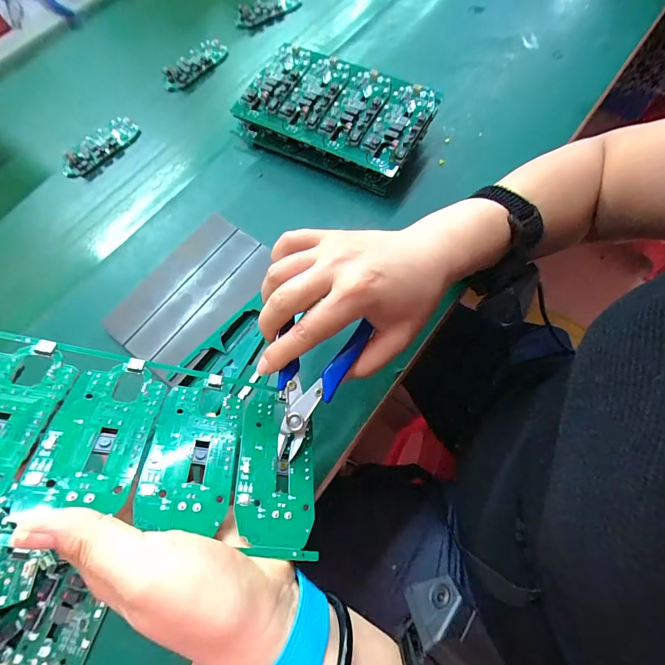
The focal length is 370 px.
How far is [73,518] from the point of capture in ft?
0.496

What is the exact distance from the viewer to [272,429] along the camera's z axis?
0.240 metres

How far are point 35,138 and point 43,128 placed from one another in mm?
23

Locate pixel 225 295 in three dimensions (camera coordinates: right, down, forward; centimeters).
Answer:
(-9.7, -3.4, 33.4)

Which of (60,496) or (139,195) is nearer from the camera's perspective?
(60,496)

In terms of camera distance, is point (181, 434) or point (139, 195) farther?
point (139, 195)

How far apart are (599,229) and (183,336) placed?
14.41 inches

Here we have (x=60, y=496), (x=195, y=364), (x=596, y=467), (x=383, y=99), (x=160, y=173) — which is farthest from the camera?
(x=160, y=173)

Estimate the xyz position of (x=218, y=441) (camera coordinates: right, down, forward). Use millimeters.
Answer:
(-67, 64, 217)

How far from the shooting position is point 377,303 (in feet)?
0.710

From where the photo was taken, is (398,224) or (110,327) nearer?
(110,327)

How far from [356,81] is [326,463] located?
0.374 metres

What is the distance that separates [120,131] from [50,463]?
407 mm

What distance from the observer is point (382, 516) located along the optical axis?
1.464ft

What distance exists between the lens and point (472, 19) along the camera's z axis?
0.461 meters

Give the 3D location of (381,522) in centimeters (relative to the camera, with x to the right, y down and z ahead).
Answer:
(5.9, 22.7, 44.1)

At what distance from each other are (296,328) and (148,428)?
3.93 inches

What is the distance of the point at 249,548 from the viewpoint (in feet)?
0.600

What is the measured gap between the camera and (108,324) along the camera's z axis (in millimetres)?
327

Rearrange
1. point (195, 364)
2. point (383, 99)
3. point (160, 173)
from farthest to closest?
point (160, 173) > point (383, 99) > point (195, 364)

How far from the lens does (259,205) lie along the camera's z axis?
0.386m

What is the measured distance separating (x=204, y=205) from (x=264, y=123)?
0.344 ft

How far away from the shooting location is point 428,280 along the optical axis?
0.233 metres
